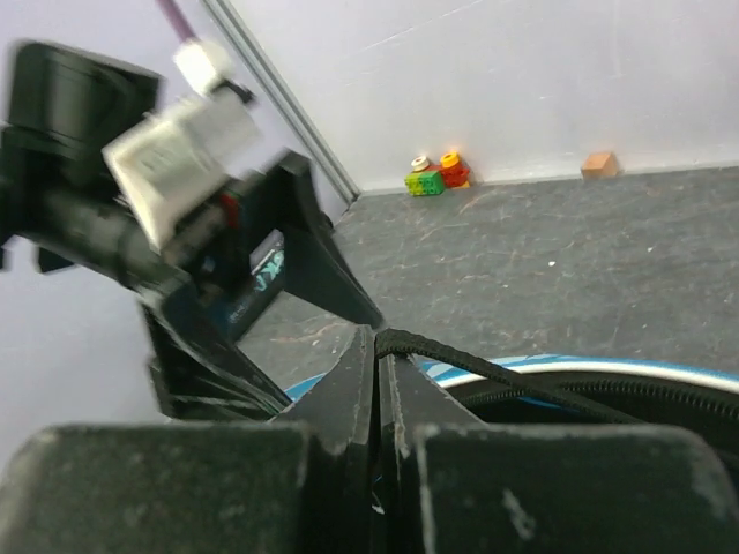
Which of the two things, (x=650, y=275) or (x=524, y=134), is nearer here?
(x=650, y=275)

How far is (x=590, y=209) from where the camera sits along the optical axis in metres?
0.569

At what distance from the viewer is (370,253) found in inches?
30.51

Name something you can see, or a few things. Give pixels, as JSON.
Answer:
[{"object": "black cord", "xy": [498, 372]}]

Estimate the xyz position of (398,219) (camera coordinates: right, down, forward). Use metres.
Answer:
(0.048, -0.092, 0.803)

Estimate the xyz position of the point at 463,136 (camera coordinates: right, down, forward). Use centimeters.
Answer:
(13.9, -20.6, 73.1)

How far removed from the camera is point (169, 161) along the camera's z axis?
8.37 inches

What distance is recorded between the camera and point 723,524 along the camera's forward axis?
30 mm

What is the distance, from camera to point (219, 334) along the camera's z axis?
24.0cm

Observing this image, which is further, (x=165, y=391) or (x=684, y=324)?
(x=684, y=324)

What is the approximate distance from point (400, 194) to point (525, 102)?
0.290m

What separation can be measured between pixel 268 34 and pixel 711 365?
77.0 cm

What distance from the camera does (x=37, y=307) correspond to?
0.700m

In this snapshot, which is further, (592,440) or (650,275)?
(650,275)

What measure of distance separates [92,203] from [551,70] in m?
0.512

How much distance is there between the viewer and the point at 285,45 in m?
0.812

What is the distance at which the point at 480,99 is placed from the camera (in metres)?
0.664

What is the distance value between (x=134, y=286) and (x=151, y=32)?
0.655 metres
